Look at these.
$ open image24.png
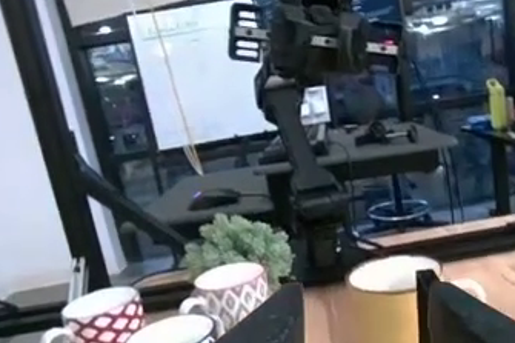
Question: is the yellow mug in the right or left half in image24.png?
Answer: right

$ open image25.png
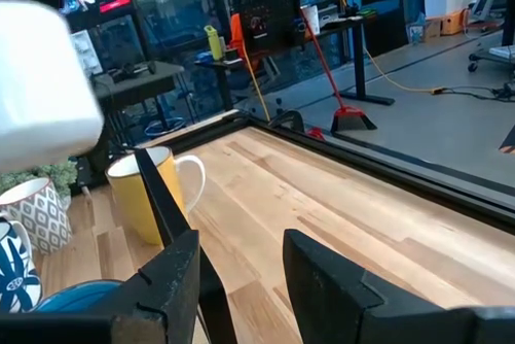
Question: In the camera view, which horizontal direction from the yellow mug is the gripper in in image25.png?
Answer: right

